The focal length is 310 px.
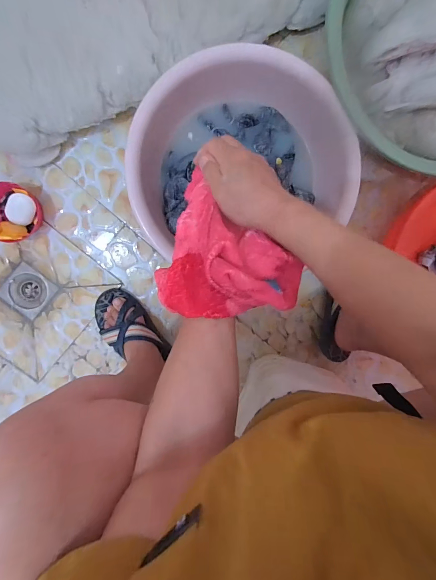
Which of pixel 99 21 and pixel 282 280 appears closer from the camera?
pixel 282 280

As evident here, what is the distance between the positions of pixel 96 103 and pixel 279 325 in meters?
0.592

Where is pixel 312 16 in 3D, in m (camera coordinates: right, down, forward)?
(0.182, -0.531, 0.556)

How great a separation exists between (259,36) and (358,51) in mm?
189

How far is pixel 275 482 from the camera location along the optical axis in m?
0.196

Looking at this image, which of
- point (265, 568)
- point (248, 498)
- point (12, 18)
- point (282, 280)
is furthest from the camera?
point (12, 18)

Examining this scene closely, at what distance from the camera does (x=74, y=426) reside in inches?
10.56

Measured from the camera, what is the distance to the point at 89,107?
551mm

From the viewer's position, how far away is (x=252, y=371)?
0.726 metres

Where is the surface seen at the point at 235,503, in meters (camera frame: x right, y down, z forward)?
(0.011, 0.125, 0.189)

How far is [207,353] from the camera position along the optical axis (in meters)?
0.335

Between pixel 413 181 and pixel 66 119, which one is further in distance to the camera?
pixel 413 181

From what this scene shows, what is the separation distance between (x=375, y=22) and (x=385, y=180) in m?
0.293

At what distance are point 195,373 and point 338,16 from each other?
576 millimetres

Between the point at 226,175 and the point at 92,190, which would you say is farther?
the point at 92,190

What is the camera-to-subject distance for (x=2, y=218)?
63.1 cm

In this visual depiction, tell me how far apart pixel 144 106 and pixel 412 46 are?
448mm

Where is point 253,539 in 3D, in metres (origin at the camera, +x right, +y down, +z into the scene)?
(0.019, 0.132, 0.171)

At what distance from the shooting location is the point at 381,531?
0.164 metres

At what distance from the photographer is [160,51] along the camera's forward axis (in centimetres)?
52.9

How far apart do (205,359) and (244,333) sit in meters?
0.397

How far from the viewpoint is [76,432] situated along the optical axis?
0.872 ft

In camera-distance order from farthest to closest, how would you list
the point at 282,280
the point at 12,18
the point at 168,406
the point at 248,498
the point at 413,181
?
1. the point at 413,181
2. the point at 12,18
3. the point at 282,280
4. the point at 168,406
5. the point at 248,498
